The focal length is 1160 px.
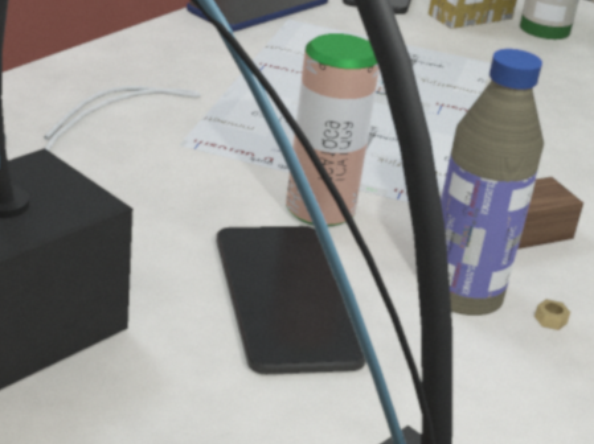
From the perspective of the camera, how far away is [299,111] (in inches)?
32.07

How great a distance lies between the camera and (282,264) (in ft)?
2.585

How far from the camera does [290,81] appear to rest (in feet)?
3.450

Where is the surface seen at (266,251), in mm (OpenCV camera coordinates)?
(-21, 21, 799)

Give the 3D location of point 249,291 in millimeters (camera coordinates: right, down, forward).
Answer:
(-31, 46, 758)

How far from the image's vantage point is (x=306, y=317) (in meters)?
0.741

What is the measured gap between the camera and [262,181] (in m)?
0.895

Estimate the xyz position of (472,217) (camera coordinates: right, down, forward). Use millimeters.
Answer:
(111, -3, 738)

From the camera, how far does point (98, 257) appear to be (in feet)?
2.197

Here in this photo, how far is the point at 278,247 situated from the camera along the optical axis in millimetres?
805

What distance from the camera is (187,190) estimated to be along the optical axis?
0.871 m

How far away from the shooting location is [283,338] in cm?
72.0
